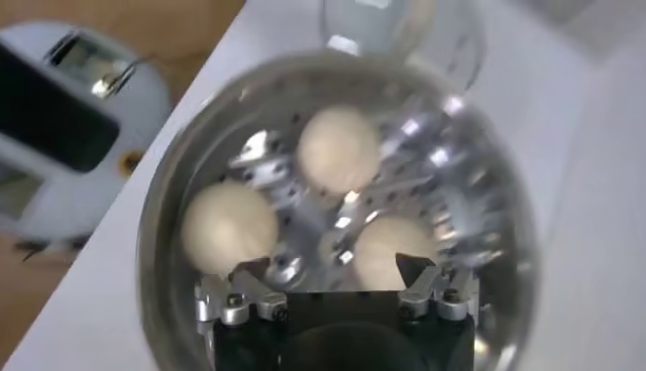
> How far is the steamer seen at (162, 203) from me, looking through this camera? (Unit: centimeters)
The camera is separated from the steamer seen at (162, 203) by 21.7cm.
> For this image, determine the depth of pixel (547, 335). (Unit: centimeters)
The distance between the lens and pixel (547, 335) is 50.6cm.
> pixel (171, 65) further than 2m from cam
No.
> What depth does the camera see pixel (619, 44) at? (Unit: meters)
From the viewpoint of this photo, pixel (619, 44) is 0.651m away.
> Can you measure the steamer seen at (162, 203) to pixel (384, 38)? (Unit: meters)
The distance of the steamer seen at (162, 203) from pixel (384, 38) is about 0.439m.
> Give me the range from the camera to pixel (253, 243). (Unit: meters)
From where the picture was taken, pixel (253, 243) is about 0.246m away.
